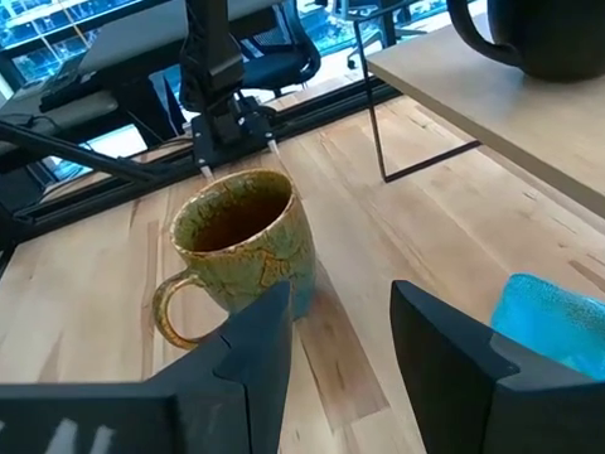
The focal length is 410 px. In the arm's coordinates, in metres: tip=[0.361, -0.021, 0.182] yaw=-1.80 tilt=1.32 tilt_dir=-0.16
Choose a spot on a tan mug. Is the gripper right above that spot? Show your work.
Tan mug: at (243, 252)
Spot straight below the gripper: below the picture
Offset right in the picture: about -0.079 m
Offset up in the picture: about 0.139 m
Picture right, in the arm's axes = (cos(yaw), sin(yaw)) = (cos(-1.80), sin(-1.80)) = (-0.227, -0.974)
Picture up, in the arm's axes = (-sin(yaw), cos(yaw)) = (0.974, -0.227)
Move = offset right * picture right + offset up * picture up = -0.079 * (-0.227, -0.974) + 0.139 * (0.974, -0.227) = (0.153, 0.045) m
New position = tip + move = (0.361, -0.021) + (0.153, 0.045) = (0.514, 0.024) m
Distance to move = sqrt(0.153^2 + 0.045^2) = 0.159 m
Lined up (within 0.02 m)? 0.159 >= 0.02, so no
